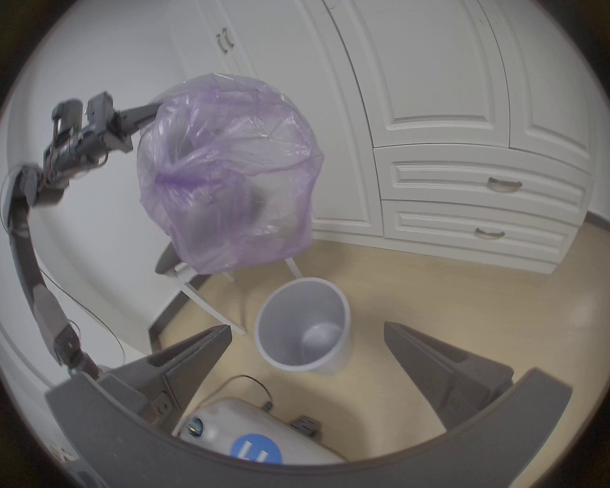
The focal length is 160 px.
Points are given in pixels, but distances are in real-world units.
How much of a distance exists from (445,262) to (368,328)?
406 millimetres

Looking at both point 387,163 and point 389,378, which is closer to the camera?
point 389,378

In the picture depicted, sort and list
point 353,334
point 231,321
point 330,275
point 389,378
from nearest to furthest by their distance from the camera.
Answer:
point 389,378 < point 353,334 < point 231,321 < point 330,275

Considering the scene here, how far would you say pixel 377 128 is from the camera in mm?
386

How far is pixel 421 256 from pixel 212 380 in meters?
0.999

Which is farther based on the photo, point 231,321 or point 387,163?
point 231,321

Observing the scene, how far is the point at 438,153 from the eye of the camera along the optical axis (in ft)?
1.084

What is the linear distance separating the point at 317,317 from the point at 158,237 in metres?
0.978

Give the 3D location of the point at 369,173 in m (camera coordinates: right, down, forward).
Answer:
(0.217, -0.236, 0.500)

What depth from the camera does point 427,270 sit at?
21.34 inches

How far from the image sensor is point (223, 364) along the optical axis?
1.747 feet

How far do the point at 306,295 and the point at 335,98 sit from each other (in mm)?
584

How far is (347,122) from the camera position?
0.416 m

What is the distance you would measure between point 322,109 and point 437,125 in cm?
33.6

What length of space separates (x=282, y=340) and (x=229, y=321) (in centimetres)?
25.3

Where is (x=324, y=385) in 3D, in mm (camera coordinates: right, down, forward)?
(59, 415, 392)

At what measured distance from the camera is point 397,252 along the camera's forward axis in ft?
2.177

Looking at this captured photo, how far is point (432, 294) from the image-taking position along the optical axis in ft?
1.540

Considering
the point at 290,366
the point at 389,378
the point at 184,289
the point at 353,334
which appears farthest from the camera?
the point at 353,334

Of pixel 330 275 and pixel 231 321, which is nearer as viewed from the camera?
pixel 231 321

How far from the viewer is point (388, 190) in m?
0.502

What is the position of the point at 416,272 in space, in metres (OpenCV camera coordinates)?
(0.435, 0.106, 0.557)

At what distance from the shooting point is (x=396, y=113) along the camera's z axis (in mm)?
328
